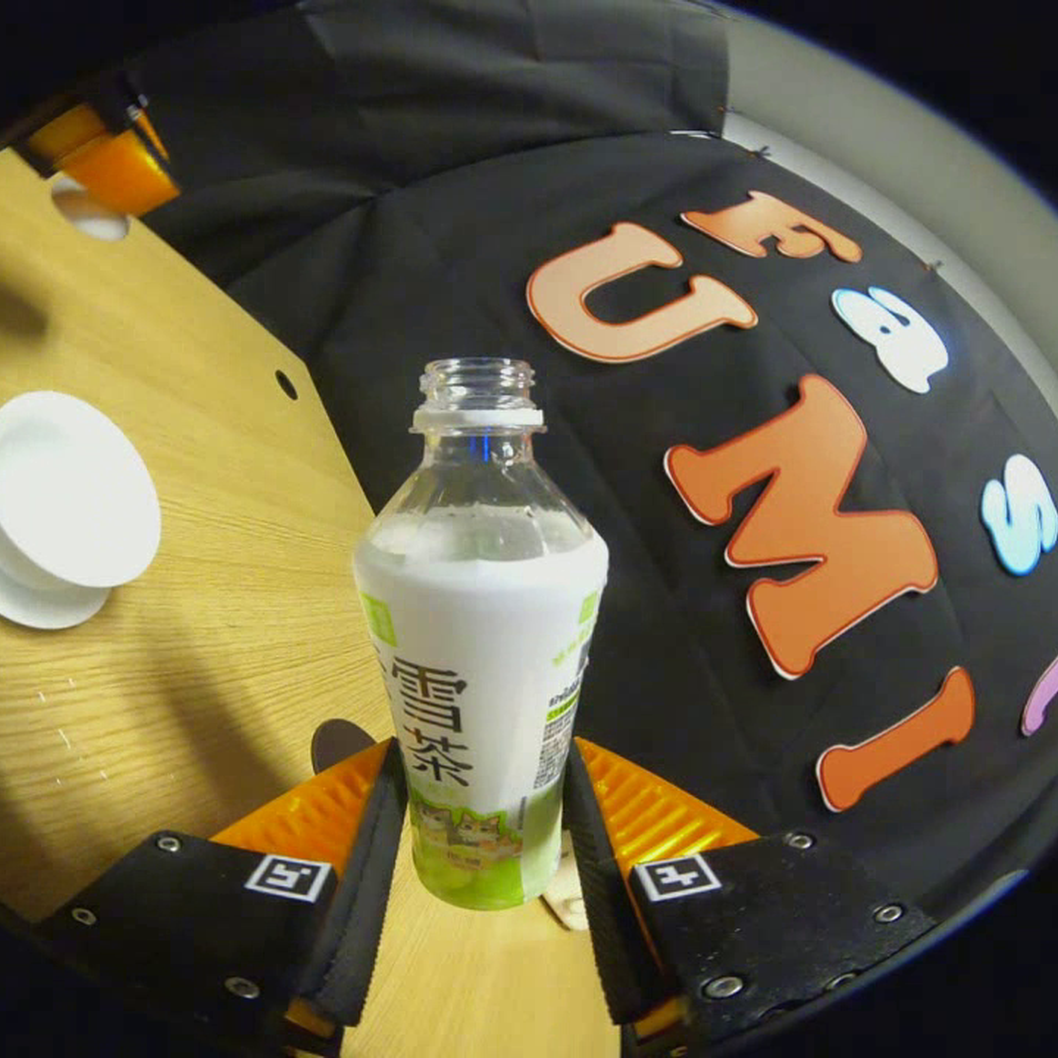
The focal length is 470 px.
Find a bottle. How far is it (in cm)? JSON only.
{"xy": [479, 560], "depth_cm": 7.9}
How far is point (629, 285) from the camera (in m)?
0.557
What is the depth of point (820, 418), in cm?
48.0
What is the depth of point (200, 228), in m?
0.556
